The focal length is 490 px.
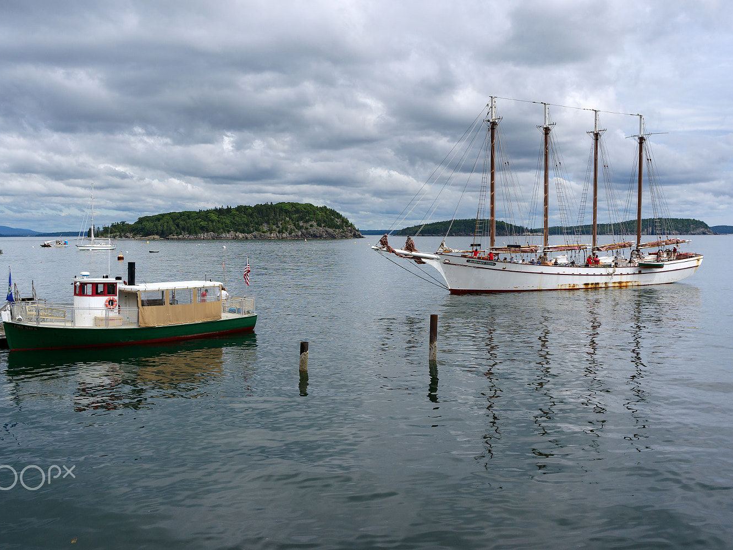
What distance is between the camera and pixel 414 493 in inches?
574

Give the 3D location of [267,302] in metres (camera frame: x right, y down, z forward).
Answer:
(-11.34, 3.22, 57.12)

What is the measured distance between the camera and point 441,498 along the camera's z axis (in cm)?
1430

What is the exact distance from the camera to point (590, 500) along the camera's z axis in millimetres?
14109

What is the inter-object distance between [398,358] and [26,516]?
20757mm

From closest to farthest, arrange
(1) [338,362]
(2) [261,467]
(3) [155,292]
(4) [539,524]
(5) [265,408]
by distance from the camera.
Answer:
(4) [539,524] → (2) [261,467] → (5) [265,408] → (1) [338,362] → (3) [155,292]

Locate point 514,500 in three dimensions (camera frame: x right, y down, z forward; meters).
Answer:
(4.28, 6.51, 14.16)

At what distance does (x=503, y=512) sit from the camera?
13.6m

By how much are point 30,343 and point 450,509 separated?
1206 inches

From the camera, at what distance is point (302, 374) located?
26.3m

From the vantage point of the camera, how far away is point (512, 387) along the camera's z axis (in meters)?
24.6

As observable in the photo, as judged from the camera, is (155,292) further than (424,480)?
Yes

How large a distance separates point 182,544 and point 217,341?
83.1ft

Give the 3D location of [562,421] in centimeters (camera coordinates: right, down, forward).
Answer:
(801, 598, 1994)

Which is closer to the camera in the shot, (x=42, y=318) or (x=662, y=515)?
(x=662, y=515)

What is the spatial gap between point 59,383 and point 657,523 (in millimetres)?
27301

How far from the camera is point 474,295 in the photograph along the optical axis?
6497cm

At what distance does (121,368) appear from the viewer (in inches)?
1145

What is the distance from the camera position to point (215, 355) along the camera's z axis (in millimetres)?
32604

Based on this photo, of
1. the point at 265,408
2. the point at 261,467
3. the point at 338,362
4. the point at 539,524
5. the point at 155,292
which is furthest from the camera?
the point at 155,292

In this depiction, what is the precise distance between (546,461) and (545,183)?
6907cm

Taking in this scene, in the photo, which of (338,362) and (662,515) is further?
(338,362)

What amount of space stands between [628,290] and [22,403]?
73.3m
